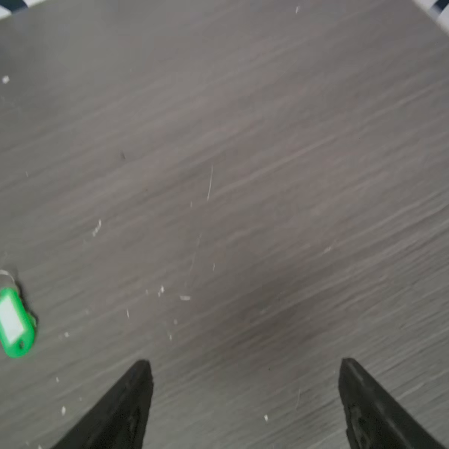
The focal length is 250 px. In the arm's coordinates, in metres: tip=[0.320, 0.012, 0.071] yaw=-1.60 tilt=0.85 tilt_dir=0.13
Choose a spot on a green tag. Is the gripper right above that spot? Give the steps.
Green tag: at (12, 323)
Spot straight below the gripper: (261, 356)
Gap right in the picture: about -0.172 m
Gap up in the picture: about 0.019 m
Picture right, in the arm's axes = (cos(yaw), sin(yaw)) = (cos(-1.60), sin(-1.60)) = (-0.029, -1.000)
Picture up, in the arm's axes = (-sin(yaw), cos(yaw)) = (1.000, -0.029)
Move = gap right * picture right + gap up * picture up = -0.172 * (-0.029, -1.000) + 0.019 * (1.000, -0.029) = (0.024, 0.171) m
New position = tip + move = (0.320, 0.012) + (0.024, 0.171) = (0.344, 0.183) m
Distance to move = sqrt(0.024^2 + 0.171^2) = 0.173 m
Lined up (within 0.02 m)? 0.173 >= 0.02, so no
